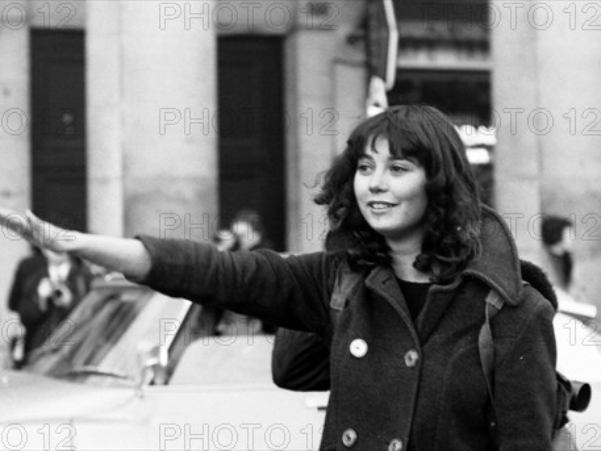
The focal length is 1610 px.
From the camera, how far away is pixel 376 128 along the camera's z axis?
354 cm

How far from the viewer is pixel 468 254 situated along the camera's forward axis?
3435mm

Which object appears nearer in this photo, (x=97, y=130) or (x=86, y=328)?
(x=86, y=328)

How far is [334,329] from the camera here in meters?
3.52

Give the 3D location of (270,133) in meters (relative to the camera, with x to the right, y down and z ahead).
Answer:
(-0.31, -0.95, 16.58)

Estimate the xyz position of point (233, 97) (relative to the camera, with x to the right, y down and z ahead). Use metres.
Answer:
(-0.69, -1.32, 16.57)

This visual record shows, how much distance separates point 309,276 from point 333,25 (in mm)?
12600

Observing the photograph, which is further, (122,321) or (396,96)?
(396,96)

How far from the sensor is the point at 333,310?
3536mm

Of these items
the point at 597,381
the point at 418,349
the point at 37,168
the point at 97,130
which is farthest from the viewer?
the point at 37,168

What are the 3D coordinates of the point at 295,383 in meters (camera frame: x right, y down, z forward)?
(-0.01, 0.37, 3.78)

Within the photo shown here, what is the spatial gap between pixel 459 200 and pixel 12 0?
1268cm

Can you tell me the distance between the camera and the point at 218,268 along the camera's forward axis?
3467mm

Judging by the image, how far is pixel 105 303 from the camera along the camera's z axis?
22.4ft

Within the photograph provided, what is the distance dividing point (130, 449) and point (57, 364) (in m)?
1.47

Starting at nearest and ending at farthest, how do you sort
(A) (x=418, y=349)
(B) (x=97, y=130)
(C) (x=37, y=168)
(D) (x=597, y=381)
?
(A) (x=418, y=349) < (D) (x=597, y=381) < (B) (x=97, y=130) < (C) (x=37, y=168)

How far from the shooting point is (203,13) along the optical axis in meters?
12.2

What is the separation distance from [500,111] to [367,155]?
966 centimetres

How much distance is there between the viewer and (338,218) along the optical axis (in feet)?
11.9

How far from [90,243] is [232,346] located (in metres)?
2.99

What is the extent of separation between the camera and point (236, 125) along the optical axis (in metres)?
16.5

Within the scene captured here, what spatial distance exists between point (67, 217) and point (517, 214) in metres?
5.30

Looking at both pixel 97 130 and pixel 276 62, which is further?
pixel 276 62
